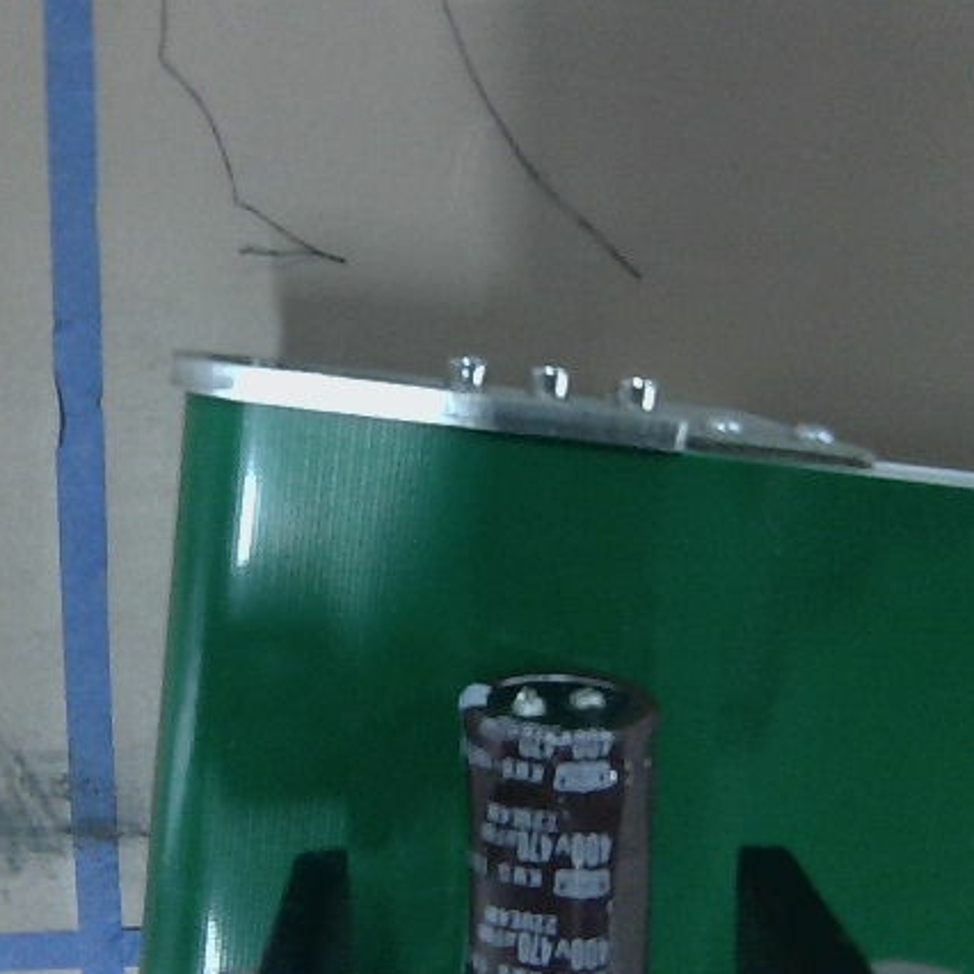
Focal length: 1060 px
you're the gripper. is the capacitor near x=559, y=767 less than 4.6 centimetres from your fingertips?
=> Yes.
